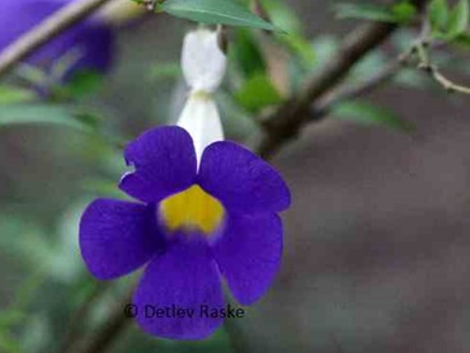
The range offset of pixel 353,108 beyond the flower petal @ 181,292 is 95 millimeters.
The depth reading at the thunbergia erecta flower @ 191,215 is 360 millimeters.
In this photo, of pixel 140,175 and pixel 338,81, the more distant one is pixel 338,81.
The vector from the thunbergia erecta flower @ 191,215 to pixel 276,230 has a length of 34 millimeters.
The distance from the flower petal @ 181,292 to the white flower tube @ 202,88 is 50 millimeters.
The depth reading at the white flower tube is 364 millimeters.
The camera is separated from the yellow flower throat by 363 millimeters.
